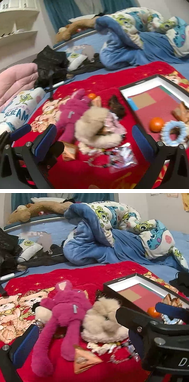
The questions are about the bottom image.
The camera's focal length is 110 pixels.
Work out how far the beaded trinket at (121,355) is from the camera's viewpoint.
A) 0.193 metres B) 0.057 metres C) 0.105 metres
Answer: A) 0.193 metres
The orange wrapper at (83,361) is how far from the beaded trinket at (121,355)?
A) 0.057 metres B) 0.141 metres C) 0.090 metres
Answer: C) 0.090 metres
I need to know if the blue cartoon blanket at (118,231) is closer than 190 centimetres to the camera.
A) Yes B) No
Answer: A) Yes
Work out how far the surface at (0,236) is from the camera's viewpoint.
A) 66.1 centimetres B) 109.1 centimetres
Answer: A) 66.1 centimetres
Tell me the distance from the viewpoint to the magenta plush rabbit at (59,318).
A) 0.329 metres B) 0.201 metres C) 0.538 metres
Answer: B) 0.201 metres
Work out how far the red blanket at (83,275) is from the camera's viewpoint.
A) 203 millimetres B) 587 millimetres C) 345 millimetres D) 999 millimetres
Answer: B) 587 millimetres
